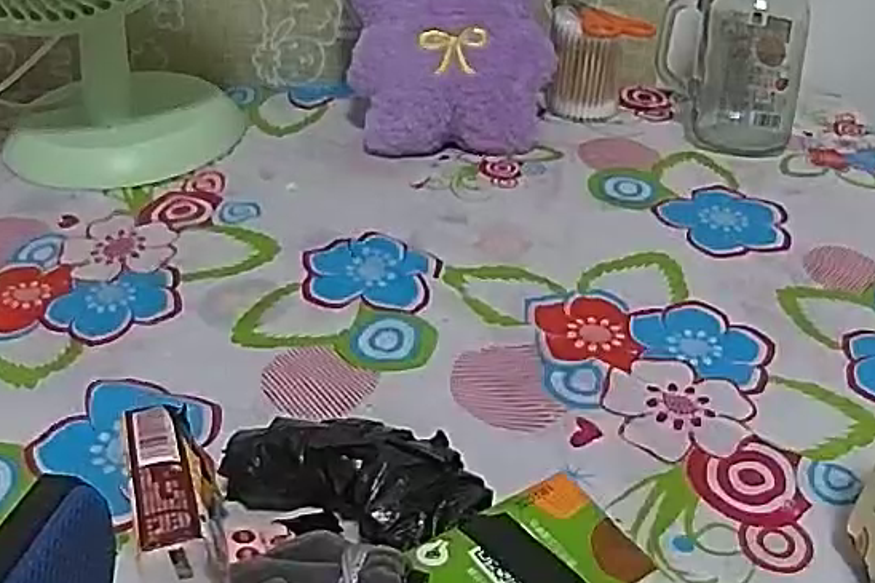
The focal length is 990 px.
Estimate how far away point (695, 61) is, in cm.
69.7
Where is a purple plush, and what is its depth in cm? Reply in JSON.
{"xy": [446, 7], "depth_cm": 63.4}
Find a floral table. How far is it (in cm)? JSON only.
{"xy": [438, 301], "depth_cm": 49.3}
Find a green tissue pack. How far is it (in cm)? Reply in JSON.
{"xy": [537, 574], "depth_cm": 30.3}
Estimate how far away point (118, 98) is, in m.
0.625
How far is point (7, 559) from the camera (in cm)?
8.7
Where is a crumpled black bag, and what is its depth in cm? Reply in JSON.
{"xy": [360, 470], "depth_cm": 33.3}
